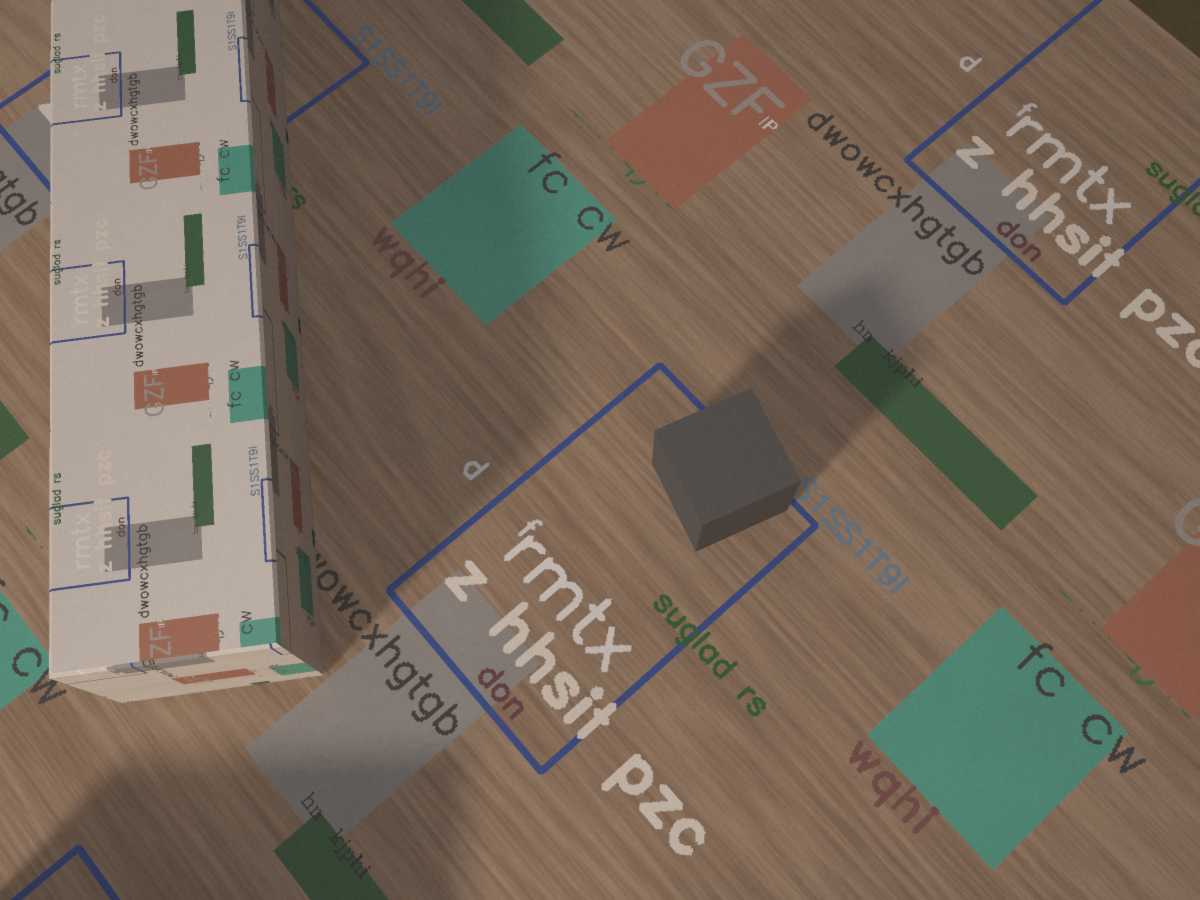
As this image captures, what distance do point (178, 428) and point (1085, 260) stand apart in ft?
0.760

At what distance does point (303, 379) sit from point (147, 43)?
0.293 ft

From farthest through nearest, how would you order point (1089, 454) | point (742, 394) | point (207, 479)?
point (1089, 454)
point (742, 394)
point (207, 479)

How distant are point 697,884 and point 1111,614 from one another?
0.387ft

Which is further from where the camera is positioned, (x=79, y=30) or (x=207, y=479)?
(x=79, y=30)

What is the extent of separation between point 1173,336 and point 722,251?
0.118 metres

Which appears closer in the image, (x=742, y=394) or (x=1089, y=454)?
(x=742, y=394)

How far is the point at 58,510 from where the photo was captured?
10.61 inches

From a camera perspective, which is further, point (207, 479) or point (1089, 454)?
point (1089, 454)

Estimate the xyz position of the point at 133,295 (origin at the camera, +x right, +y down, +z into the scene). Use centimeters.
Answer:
(-10.6, -3.5, 28.5)

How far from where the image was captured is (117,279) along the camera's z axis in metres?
0.287

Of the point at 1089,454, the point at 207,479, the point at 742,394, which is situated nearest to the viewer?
the point at 207,479

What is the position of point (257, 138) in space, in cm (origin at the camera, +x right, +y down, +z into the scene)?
(-8.3, -7.5, 30.4)

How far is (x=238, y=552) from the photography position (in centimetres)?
26.6

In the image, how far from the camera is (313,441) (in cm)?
31.8

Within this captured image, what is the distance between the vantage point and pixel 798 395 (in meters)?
0.321

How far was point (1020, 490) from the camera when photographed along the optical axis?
1.024ft

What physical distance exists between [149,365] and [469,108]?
12.1 centimetres

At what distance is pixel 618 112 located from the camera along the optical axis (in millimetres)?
348

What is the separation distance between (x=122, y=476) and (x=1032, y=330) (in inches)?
8.84

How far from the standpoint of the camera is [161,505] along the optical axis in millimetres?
270

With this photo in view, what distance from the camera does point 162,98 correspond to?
0.302m

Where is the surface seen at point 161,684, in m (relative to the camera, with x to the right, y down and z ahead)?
(-0.098, 0.052, 0.282)
